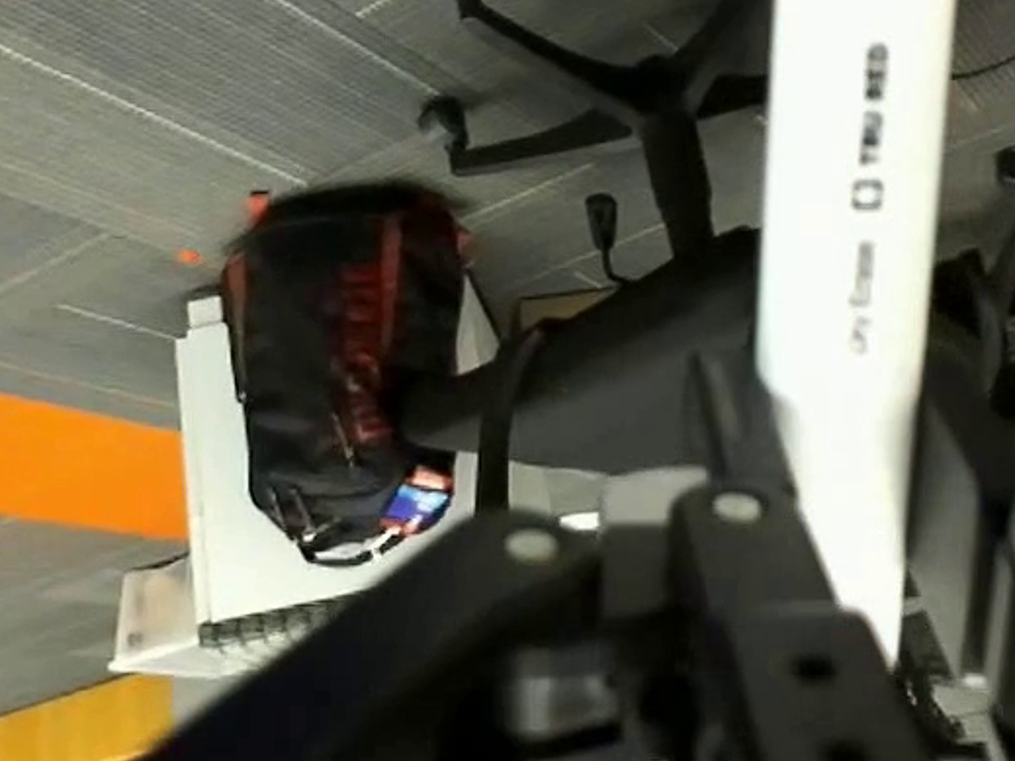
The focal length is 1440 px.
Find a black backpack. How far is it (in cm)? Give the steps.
Pixel: (345, 261)
Opposite edges: (333, 188), (376, 555)
Apparent size = √((376 − 333)² + (555 − 188)²) = 370 px
Real size ≈ 57.1 cm
Depth = focal length × real size ÷ apparent size = 1440 × 57.1 ÷ 370 = 222.2 cm
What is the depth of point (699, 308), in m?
1.48
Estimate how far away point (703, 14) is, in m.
1.88
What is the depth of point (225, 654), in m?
2.48
